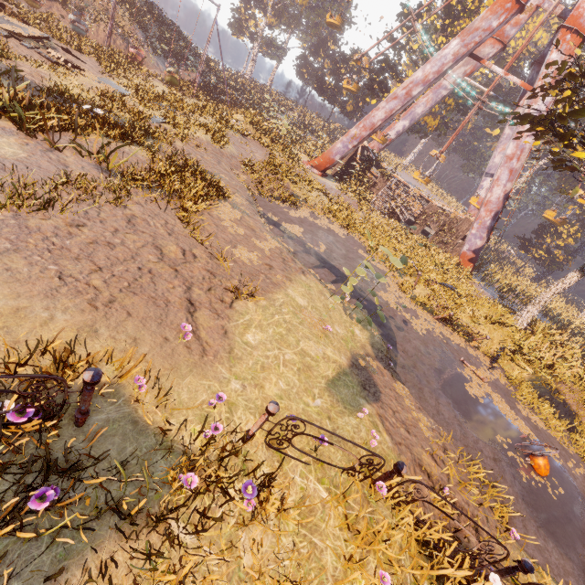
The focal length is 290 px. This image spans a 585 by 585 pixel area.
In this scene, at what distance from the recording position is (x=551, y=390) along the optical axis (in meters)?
12.8

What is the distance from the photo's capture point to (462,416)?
852 cm

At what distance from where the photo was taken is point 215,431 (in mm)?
3664

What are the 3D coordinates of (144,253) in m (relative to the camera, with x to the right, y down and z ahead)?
(-3.01, -0.79, 5.97)

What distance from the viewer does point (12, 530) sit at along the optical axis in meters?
2.45

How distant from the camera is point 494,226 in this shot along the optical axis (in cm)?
2234

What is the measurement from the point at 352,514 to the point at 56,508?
3.28m

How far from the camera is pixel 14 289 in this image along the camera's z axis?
13.5ft

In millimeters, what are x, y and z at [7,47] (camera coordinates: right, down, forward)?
(-10472, -8993, 10758)

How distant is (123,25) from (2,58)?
69.8ft

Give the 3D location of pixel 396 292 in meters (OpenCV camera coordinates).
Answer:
(4.87, 0.02, 13.73)

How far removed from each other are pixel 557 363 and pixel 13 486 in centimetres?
1833

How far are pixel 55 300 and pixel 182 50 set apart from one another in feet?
125

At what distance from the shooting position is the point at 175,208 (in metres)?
7.87

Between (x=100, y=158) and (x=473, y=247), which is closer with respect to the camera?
(x=100, y=158)

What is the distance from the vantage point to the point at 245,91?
43969 mm

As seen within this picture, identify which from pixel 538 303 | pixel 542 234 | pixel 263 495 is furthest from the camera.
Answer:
pixel 542 234

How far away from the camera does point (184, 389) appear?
422 centimetres

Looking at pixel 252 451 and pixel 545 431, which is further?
pixel 545 431

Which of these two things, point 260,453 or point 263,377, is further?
point 263,377

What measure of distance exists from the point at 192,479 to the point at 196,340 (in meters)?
2.26

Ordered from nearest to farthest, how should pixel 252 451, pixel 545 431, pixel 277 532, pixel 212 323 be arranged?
pixel 277 532, pixel 252 451, pixel 212 323, pixel 545 431

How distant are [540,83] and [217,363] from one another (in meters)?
27.2
